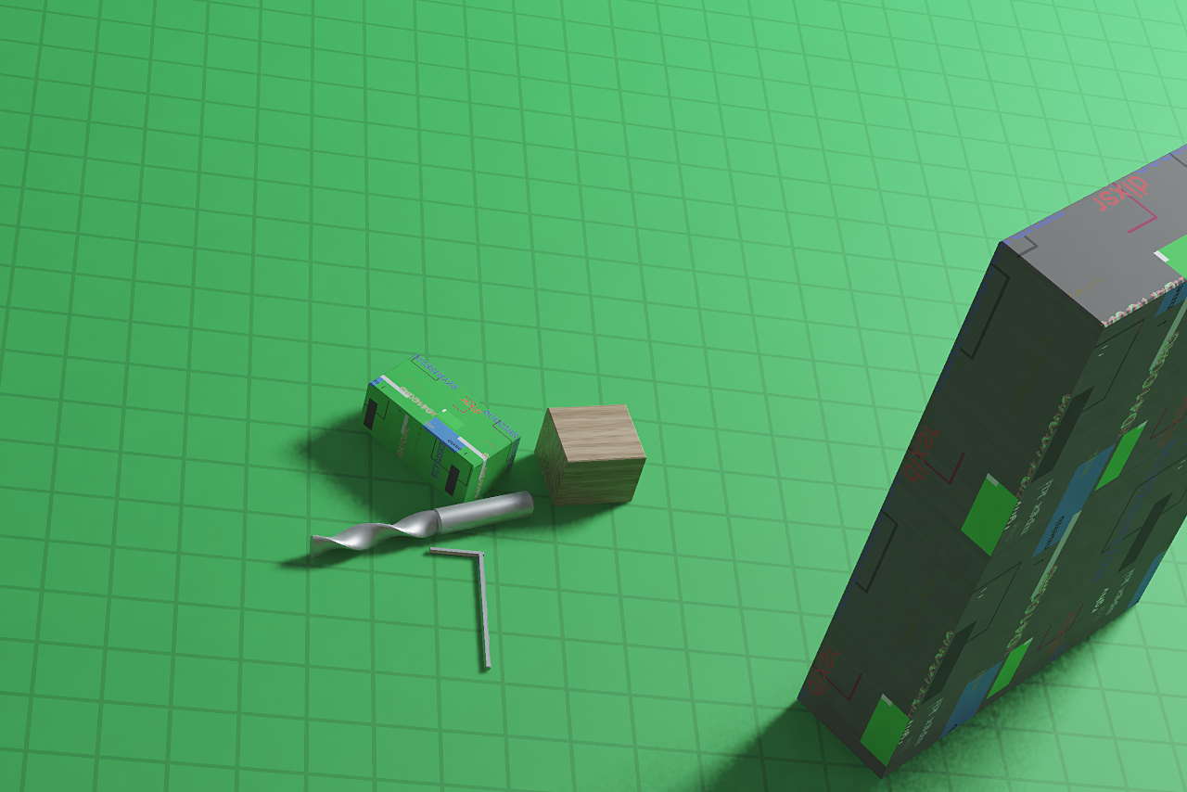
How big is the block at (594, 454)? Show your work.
True size ≈ 5.3 cm
Edges: (536, 458), (643, 451)
Size in pixels = √((643 - 536)² + (458 - 451)²) = 107 px
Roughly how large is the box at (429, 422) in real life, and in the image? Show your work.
True size ≈ 7.5 cm
Edges: (375, 379), (501, 480)
Size in pixels = √((501 - 375)² + (480 - 379)²) = 161 px
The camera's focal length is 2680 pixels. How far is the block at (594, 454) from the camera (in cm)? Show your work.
Distance from the camera = focal length × true size / size in pixels = 2680 × 5.3 / 107 = 132.7 cm
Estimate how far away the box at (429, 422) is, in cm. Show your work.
Distance from the camera = focal length × true size / size in pixels = 2680 × 7.5 / 161 = 124.8 cm
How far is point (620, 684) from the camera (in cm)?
119.4
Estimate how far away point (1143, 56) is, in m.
1.645
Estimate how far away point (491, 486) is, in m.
1.259
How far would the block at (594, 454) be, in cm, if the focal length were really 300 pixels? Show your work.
Distance from the camera = focal length × true size / size in pixels = 300 × 5.3 / 107 = 14.9 cm
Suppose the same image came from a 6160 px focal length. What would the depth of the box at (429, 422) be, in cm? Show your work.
Distance from the camera = focal length × true size / size in pixels = 6160 × 7.5 / 161 = 287.0 cm
